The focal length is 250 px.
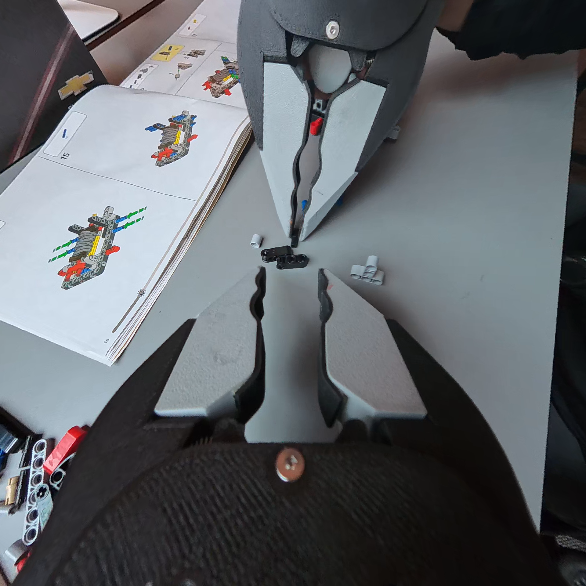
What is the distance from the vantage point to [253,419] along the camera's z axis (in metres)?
0.15

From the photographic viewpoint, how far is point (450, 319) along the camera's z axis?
0.542 feet

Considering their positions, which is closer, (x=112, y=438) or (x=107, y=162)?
(x=112, y=438)

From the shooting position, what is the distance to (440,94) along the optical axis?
0.26 meters

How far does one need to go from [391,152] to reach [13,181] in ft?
1.18

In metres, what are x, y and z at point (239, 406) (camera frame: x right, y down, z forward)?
(-0.015, 0.032, 0.069)

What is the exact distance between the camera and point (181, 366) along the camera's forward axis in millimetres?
75

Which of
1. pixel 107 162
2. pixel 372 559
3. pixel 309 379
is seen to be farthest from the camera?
pixel 107 162

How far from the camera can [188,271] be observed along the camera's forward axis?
7.48 inches

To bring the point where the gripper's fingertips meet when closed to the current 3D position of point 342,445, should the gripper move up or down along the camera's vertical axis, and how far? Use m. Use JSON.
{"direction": "down", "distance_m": 0.048}

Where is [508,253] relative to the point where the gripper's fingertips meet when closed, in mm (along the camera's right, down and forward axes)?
(161, -15, 31)

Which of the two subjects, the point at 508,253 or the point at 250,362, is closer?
the point at 250,362

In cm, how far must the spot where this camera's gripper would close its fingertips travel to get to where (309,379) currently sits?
7.0

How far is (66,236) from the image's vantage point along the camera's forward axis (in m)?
0.21

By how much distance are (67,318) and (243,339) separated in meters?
0.17

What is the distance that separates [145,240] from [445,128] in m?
0.30

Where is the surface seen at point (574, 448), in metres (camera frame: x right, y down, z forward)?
(0.257, 0.142, 0.225)

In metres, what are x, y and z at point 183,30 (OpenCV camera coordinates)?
(-0.151, -0.362, 0.339)

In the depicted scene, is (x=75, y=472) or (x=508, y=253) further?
(x=508, y=253)

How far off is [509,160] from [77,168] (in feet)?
1.31

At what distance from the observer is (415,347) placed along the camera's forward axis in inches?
3.22

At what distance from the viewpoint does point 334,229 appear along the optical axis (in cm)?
19.9

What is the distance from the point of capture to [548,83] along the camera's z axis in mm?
261

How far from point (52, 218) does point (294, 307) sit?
22.7 cm

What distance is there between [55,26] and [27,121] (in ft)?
0.30

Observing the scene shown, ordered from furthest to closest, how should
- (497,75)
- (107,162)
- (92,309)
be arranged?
(497,75) → (107,162) → (92,309)

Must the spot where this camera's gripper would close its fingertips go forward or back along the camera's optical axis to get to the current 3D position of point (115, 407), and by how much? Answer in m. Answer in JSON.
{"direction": "back", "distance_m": 0.088}
